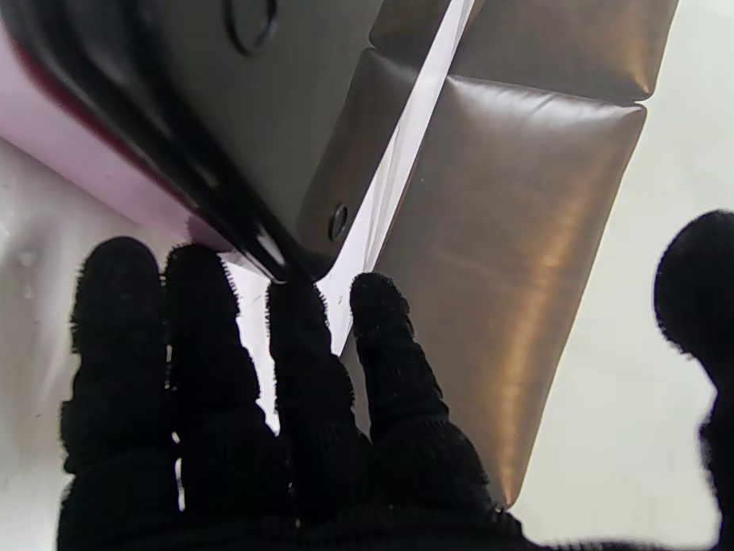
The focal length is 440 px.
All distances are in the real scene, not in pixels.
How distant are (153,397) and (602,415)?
0.391 meters

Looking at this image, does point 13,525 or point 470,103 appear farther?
point 470,103

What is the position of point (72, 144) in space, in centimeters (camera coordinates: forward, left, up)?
(7.7, 5.6, 2.5)

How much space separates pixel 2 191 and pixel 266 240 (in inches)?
3.08

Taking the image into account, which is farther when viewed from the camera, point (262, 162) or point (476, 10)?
point (476, 10)

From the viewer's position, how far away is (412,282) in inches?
17.23

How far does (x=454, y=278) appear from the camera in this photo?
43.0 cm

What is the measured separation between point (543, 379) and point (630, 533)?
127 mm

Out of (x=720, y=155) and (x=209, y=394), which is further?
(x=720, y=155)

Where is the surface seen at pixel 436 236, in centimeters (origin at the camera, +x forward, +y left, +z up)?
(44.5, -6.9, 3.9)

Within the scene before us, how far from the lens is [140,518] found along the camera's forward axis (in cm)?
6.1

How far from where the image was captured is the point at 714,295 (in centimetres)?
6.5

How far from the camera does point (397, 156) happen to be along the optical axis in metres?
0.414

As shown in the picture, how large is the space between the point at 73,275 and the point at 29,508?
0.086 m

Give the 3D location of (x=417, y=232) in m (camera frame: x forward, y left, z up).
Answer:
(0.451, -0.051, 0.044)

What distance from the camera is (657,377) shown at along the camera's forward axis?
1.224ft

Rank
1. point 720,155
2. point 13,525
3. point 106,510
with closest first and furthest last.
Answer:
point 106,510 < point 13,525 < point 720,155

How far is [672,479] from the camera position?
350 mm

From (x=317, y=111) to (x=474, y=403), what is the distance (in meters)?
0.357

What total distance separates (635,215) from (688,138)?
8.6 cm

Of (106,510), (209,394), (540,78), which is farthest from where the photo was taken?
(540,78)

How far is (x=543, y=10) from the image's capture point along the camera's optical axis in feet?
1.616

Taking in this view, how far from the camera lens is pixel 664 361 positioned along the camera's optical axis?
37.5cm
